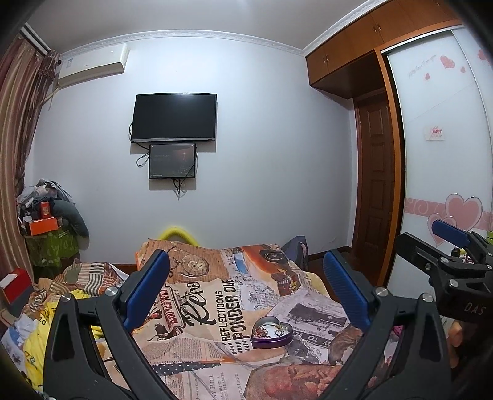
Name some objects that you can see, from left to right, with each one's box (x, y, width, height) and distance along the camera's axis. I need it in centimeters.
- black television: [131, 93, 86, 49]; 135.9 cm
- small black monitor: [149, 143, 47, 36]; 140.2 cm
- yellow curved tube: [159, 227, 40, 19]; 154.5 cm
- brown wooden door: [306, 46, 23, 39]; 158.9 cm
- yellow cloth: [306, 272, 24, 26]; 73.0 cm
- brown wooden door: [352, 93, 43, 192]; 174.7 cm

